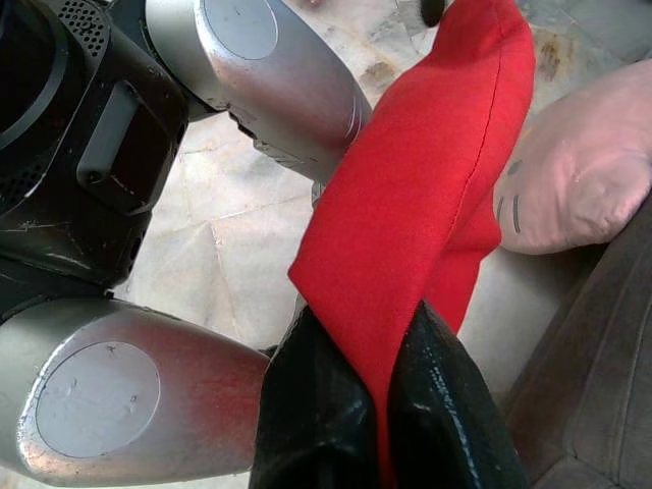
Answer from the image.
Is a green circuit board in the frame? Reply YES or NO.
NO
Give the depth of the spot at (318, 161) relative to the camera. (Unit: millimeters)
346 mm
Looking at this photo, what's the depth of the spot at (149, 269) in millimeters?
912 mm
